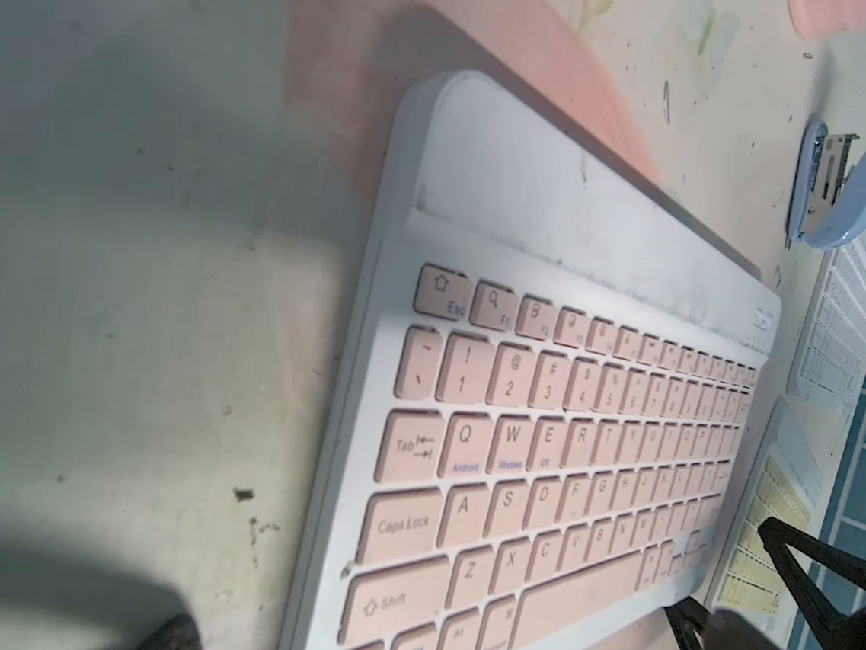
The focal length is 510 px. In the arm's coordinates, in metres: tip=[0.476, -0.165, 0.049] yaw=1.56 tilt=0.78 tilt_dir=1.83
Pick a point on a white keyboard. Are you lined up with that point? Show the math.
White keyboard: pixel (562, 337)
Spot straight below the gripper: (384, 556)
Offset right in the image: about 0.059 m
Offset up in the image: about 0.035 m
Image right, in the arm's axes = (cos(yaw), sin(yaw)) = (cos(1.56), sin(1.56)) = (0.011, 1.000)
Image up, in the arm's axes = (-sin(yaw), cos(yaw)) = (-1.000, 0.011)
Move = offset right * image right + offset up * image up = 0.059 * (0.011, 1.000) + 0.035 * (-1.000, 0.011) = (-0.034, 0.059) m
Target = tip + move = (0.476, -0.165) + (-0.034, 0.059) = (0.442, -0.106) m
Length of the move = sqrt((-0.034)^2 + 0.059^2) = 0.068 m
Lined up (within 0.02 m)? 0.068 >= 0.02, so no
